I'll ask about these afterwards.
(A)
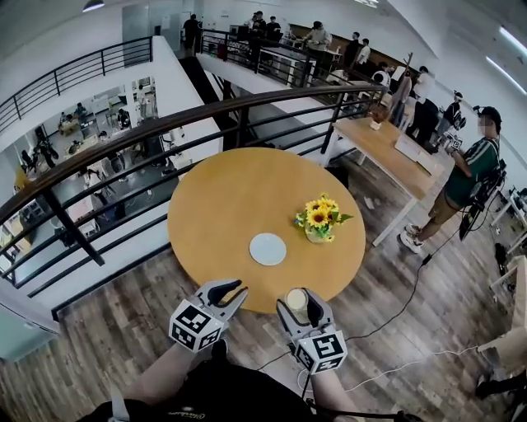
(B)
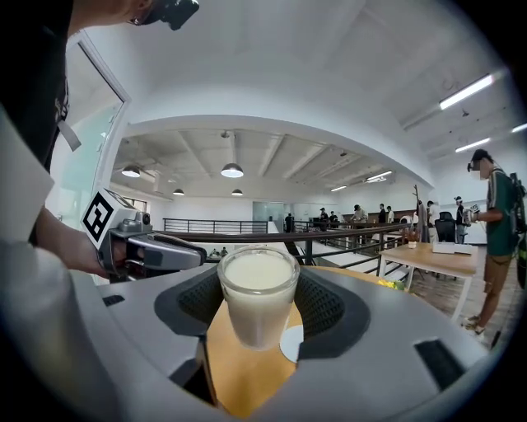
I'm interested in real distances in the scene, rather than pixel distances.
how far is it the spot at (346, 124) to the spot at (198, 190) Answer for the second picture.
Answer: 6.80 m.
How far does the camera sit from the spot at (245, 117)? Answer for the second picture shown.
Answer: 1.12 m.
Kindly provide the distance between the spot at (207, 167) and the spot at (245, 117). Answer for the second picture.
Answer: 5.14 m.
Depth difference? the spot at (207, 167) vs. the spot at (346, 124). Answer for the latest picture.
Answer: 4.19 m.
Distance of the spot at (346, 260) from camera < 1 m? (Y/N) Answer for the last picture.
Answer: N.
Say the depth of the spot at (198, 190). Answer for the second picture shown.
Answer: 6.33 m.
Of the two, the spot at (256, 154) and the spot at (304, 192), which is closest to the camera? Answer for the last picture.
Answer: The spot at (256, 154).
